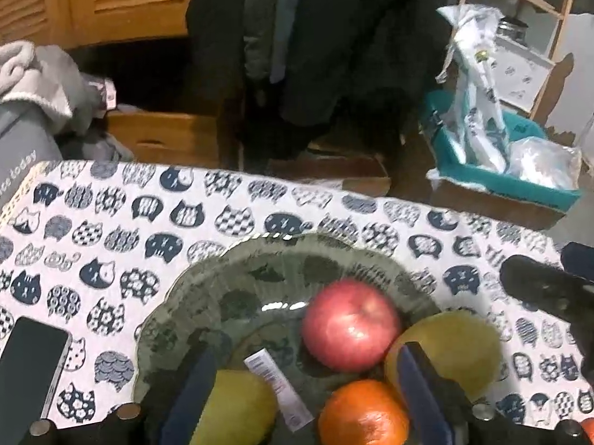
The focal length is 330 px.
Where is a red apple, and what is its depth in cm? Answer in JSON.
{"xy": [349, 327], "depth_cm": 22.4}
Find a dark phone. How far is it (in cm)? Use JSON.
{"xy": [33, 361], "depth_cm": 21.7}
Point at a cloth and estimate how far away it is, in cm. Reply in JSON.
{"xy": [451, 252], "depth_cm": 33.0}
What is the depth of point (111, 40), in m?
0.526
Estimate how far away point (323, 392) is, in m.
0.255
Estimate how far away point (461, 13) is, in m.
0.382
